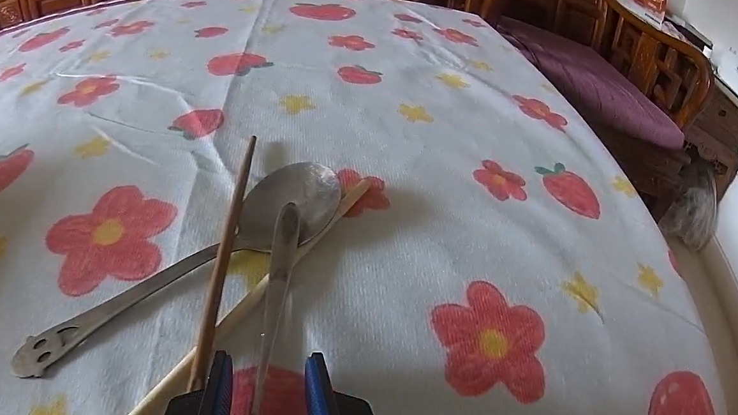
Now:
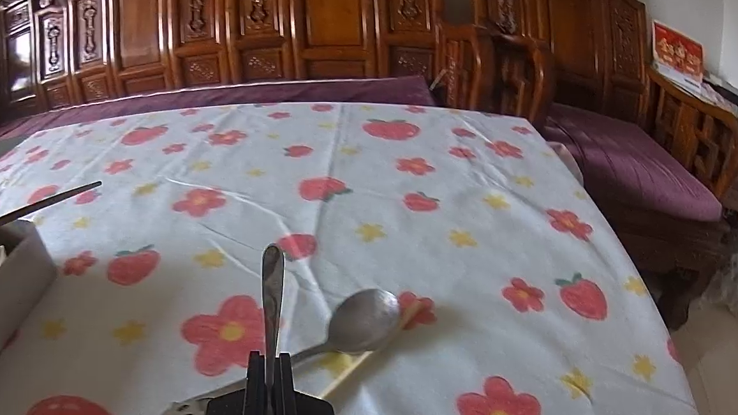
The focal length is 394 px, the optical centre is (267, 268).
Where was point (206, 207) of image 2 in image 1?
[95, 94]
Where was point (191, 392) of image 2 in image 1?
[51, 320]
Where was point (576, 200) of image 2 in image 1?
[544, 92]
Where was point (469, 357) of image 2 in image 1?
[441, 253]
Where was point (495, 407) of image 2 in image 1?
[486, 325]
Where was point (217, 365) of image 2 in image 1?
[86, 279]
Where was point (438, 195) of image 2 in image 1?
[381, 69]
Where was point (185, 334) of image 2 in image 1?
[50, 242]
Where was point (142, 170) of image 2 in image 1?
[34, 71]
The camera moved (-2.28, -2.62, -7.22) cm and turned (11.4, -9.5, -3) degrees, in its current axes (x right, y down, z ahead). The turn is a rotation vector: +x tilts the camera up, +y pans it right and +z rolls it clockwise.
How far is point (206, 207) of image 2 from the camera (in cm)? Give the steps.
Match in image 1: (95, 94)
Lens distortion: too large to triangulate
Depth ≈ 39.1 cm
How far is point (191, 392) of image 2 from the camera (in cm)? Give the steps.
Match in image 1: (51, 320)
Lens distortion: too large to triangulate
Depth ≈ 22.9 cm
